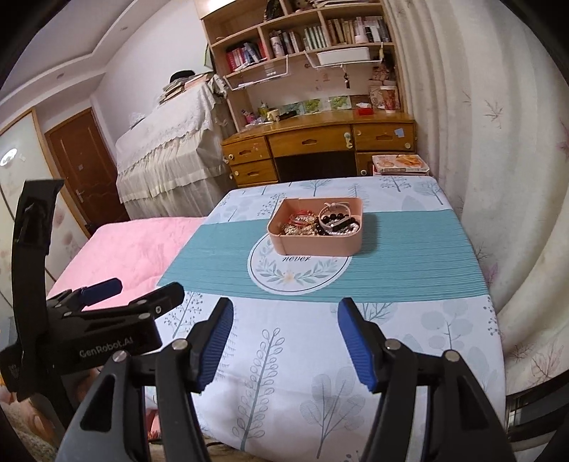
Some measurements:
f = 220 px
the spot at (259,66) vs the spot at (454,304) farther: the spot at (259,66)
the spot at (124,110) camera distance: 169 centimetres
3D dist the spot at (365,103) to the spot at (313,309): 154 centimetres
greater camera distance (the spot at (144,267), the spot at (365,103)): the spot at (365,103)
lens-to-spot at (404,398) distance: 5 centimetres
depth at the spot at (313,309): 31 centimetres
